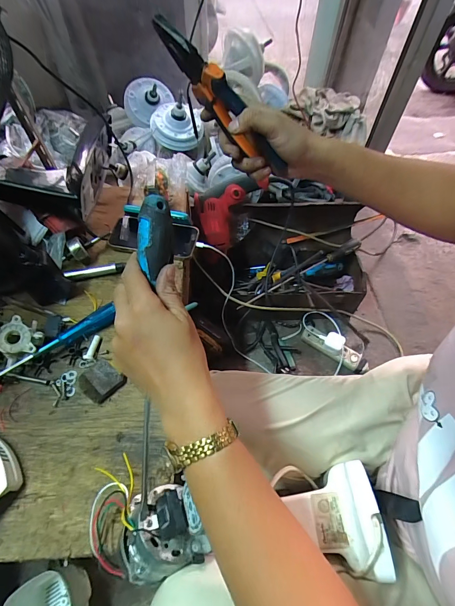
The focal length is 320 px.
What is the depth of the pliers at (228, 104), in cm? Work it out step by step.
Edges: (173, 27), (274, 174)
True span across the line of sight: about 19.1 cm
Span in the image = sqrt((274 - 173)^2 + (174 - 27)^2) = 178 px
Distance = focal length * true span / span in the image = 320 * 19.1 / 178 = 34.3 cm
